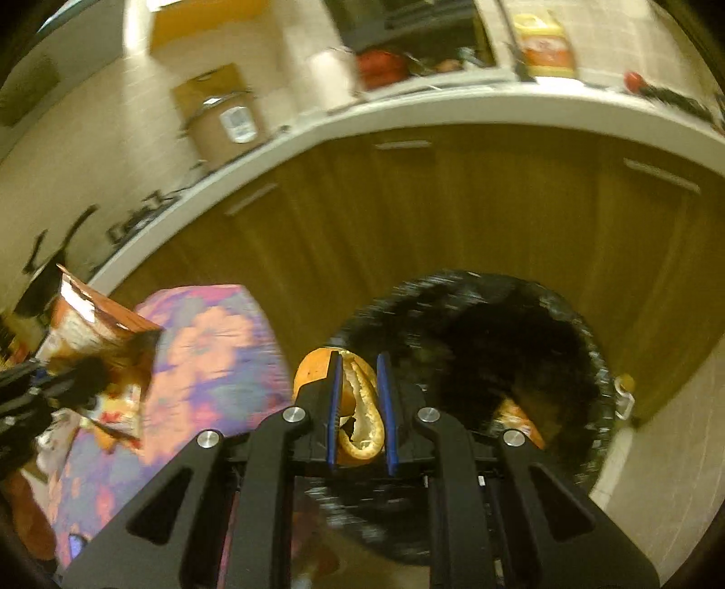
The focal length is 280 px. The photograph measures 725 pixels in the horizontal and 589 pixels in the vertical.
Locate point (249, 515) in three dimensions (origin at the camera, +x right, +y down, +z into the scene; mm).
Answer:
(-23, 46, 41)

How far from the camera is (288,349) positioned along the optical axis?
825 mm

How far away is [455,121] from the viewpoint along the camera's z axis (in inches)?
15.37

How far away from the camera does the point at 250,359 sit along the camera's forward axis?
0.776 ft

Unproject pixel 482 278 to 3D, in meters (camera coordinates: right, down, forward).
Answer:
(0.123, -0.015, 0.264)

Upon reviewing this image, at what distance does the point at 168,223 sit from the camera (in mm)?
481

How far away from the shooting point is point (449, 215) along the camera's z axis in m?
0.571

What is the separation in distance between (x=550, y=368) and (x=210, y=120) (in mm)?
997

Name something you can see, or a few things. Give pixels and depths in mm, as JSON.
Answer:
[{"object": "orange peel", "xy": [360, 408], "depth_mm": 100}, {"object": "black-lined trash bin", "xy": [567, 326], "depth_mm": 196}]

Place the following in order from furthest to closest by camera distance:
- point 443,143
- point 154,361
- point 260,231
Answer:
point 260,231 → point 443,143 → point 154,361

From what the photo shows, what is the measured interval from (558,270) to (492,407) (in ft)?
1.034

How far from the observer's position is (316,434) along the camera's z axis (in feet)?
0.236

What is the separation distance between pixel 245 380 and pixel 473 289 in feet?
0.751

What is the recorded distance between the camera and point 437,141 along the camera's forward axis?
18.02 inches

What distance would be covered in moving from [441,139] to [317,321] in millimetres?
637

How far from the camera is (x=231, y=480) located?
0.059 metres

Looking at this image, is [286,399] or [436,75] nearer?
[286,399]

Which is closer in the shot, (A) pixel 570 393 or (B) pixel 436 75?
(A) pixel 570 393
